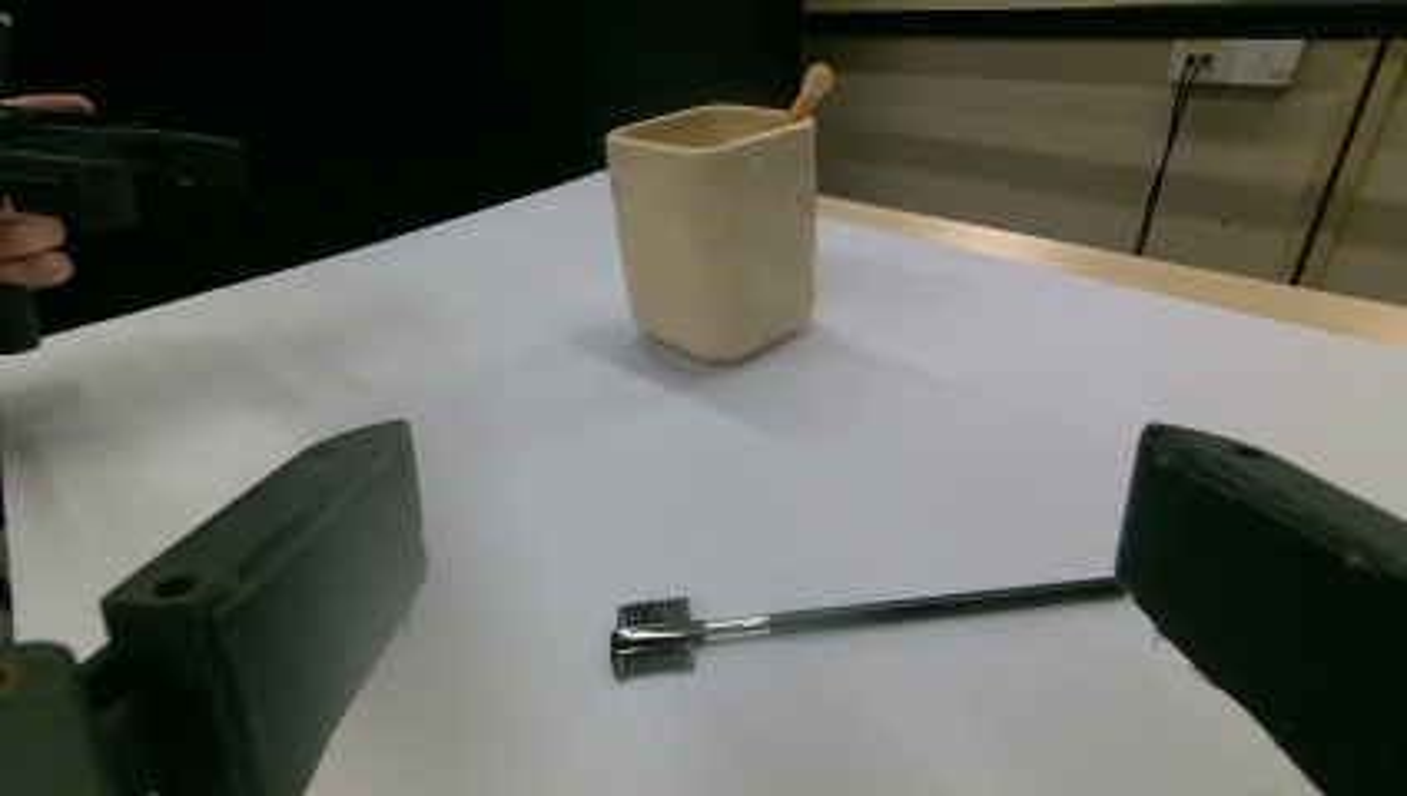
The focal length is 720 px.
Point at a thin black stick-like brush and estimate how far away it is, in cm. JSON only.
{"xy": [658, 638], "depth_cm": 22.1}
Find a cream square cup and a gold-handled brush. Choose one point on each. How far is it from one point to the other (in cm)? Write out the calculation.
Cream square cup: pixel (711, 167), depth ~ 31.0 cm
Gold-handled brush: pixel (817, 81), depth ~ 33.3 cm
Offset in the image plane ~ 6.9 cm
Depth offset = 33.3 - 31.0 = 2.3 cm
Straight-line distance = sqrt(offset in the image plane**2 + depth offset**2) = sqrt(6.9**2 + 2.3**2) = 7.3 cm
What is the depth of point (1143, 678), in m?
0.199
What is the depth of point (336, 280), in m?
0.530
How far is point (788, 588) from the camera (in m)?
0.239
